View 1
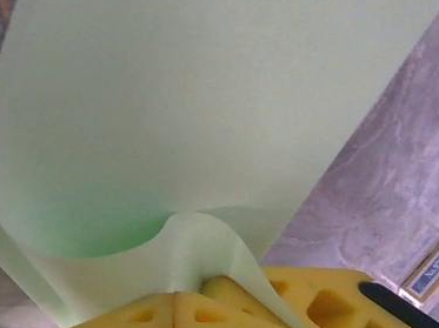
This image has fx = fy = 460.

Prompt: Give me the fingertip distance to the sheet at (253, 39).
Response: Distance from the claw tips to the sheet at (253, 39) is estimated at 2.3 inches.

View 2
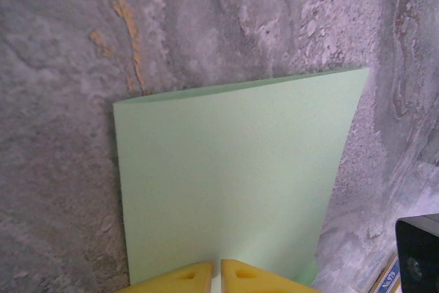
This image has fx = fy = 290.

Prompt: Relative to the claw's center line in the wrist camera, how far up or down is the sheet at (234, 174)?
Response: From the hand camera's perspective, the sheet at (234, 174) is offset from the gripper centerline by 1.4 inches up.

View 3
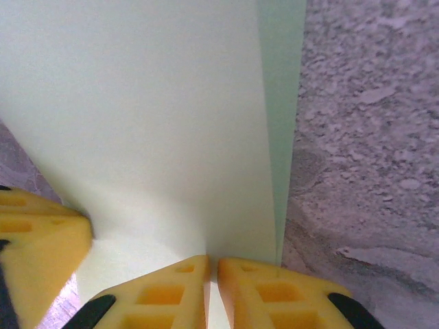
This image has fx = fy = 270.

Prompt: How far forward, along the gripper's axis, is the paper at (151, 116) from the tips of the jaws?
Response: In the pointing direction, the distance still to close between the jaws and the paper at (151, 116) is 0.3 inches.

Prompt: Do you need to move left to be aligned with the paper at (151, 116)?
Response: Yes.

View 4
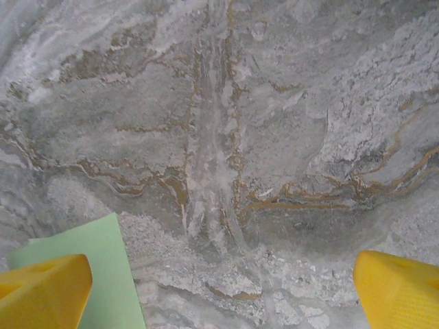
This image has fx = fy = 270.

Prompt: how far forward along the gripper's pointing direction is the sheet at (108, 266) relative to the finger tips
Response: Only counting the approach direction, the sheet at (108, 266) is forward of the fingertip plane by 3.8 inches.

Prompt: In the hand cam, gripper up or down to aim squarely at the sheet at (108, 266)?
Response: In the camera picture, the vertical way to aim at the sheet at (108, 266) is down.

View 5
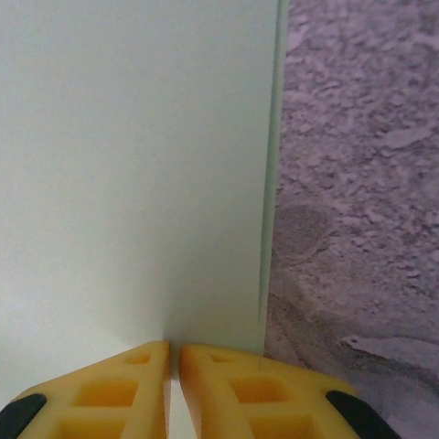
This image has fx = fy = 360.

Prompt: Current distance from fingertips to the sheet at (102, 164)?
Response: The gap between the jaw tips and the sheet at (102, 164) is about 2.1 inches.

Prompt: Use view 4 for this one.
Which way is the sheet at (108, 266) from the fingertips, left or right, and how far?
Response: The left-right offset of the sheet at (108, 266) with respect to the end effector is 3.7 inches to the left.

